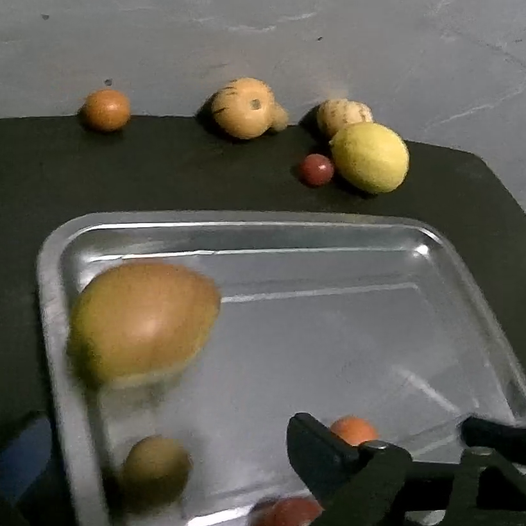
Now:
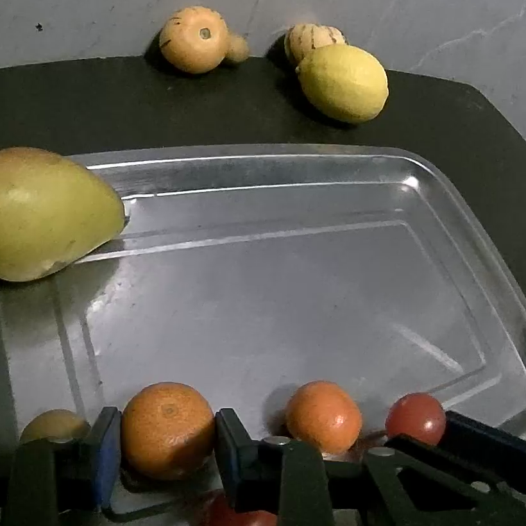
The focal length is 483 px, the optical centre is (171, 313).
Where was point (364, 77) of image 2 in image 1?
[388, 155]
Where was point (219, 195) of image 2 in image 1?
[264, 255]
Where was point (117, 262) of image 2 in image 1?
hidden
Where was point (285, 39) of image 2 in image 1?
[319, 110]
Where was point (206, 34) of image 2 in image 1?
[256, 105]
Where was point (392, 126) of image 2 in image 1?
[405, 195]
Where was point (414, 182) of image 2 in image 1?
[424, 249]
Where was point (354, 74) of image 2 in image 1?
[380, 151]
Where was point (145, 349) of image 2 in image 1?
[210, 384]
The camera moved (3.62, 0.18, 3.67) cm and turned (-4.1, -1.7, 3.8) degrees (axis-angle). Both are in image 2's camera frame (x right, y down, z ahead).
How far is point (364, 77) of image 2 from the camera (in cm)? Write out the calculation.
Match in image 1: (388, 155)
Lens distortion: too large to triangulate
Depth ≈ 25.9 cm
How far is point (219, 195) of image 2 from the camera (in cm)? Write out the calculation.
Match in image 1: (264, 255)
Lens distortion: small
Corrected for the turn = (264, 255) rotated by (4.1, 1.7, -3.8) degrees = (275, 212)
Disparity in x = 275 - 219 = 56 px
Pixels from centre = 275 - 171 = 104 px
Depth = (focal length · move right - pixels from centre · move ahead) / disparity = (483 · 3.62 - 104 · 3.67) / 56 = (1748.46 - 381.68) / 56 = 1366.78 / 56 = 24.4 cm
